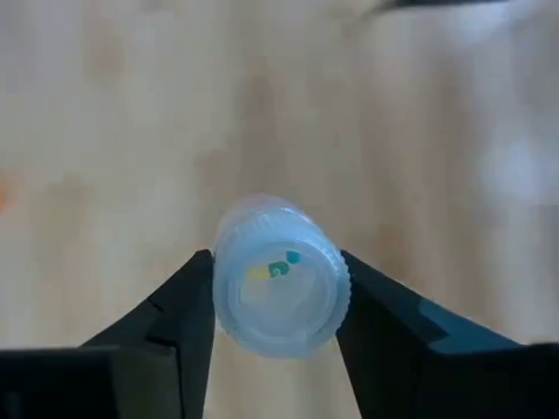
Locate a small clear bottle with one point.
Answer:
[281,289]

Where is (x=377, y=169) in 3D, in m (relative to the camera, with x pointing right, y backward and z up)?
(0.091, -0.363, 0.038)

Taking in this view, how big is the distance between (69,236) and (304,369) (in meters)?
0.23

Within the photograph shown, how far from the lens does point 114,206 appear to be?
1.003 feet

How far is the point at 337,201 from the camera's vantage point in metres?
0.35

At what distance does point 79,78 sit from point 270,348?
305 mm

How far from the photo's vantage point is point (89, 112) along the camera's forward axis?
302 millimetres

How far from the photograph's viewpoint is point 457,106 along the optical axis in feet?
1.26

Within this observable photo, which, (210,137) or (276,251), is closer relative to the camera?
(276,251)

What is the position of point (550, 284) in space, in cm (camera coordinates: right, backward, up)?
(27.0, -40.2, -7.5)

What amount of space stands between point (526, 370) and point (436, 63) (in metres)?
0.39

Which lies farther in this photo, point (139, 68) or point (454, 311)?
point (454, 311)

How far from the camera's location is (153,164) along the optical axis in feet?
1.03

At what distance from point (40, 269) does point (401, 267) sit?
1.037 feet

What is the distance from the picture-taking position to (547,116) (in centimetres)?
40.9

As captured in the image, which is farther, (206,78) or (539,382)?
(206,78)

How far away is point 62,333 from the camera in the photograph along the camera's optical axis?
0.29m

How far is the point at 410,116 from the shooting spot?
1.221 feet
